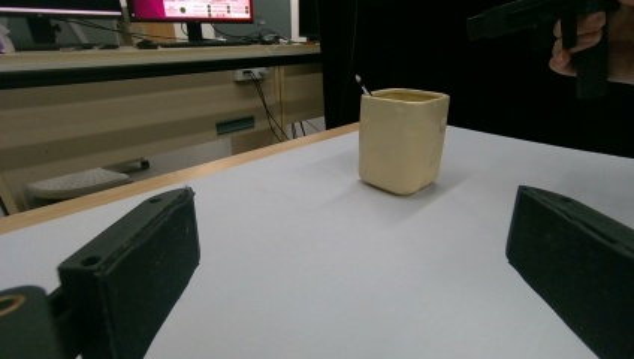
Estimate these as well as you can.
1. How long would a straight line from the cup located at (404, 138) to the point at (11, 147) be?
134.5 cm
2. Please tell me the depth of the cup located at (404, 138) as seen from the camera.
34.4 cm
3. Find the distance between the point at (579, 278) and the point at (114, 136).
150.3 cm
